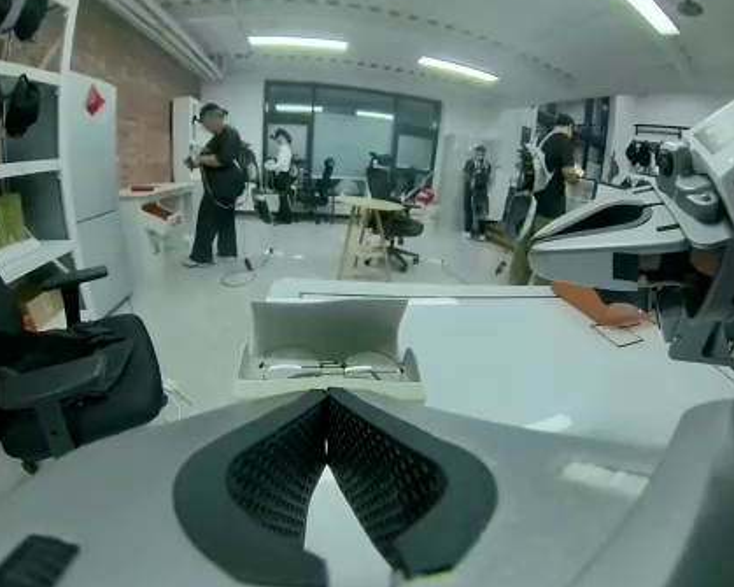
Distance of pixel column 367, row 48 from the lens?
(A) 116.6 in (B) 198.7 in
(A)
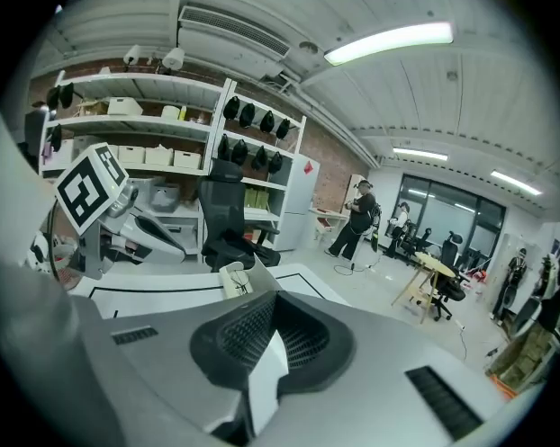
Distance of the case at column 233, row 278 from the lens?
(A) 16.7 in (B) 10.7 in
(B)
